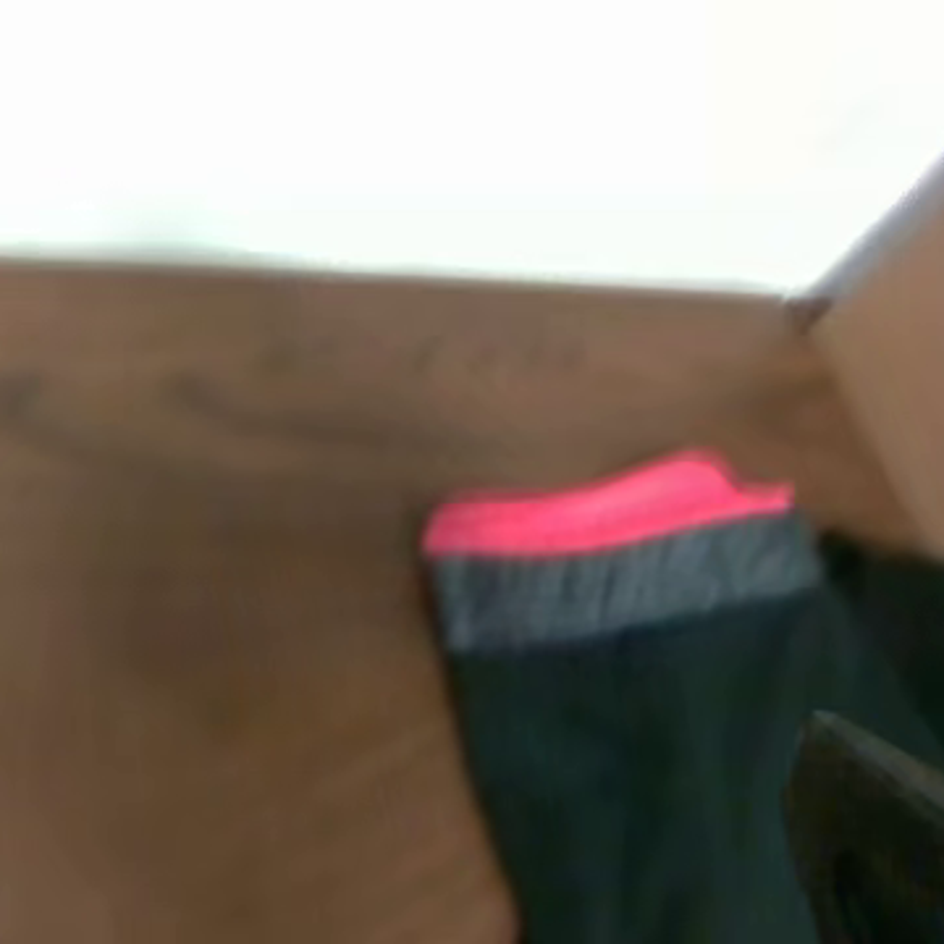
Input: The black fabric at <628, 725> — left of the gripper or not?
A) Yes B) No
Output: B
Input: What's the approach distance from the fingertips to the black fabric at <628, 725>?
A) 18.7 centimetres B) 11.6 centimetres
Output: A
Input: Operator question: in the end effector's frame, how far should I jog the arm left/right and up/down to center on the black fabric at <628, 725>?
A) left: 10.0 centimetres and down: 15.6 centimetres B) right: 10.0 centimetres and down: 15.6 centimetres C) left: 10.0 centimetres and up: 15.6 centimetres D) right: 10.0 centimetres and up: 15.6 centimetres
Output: B
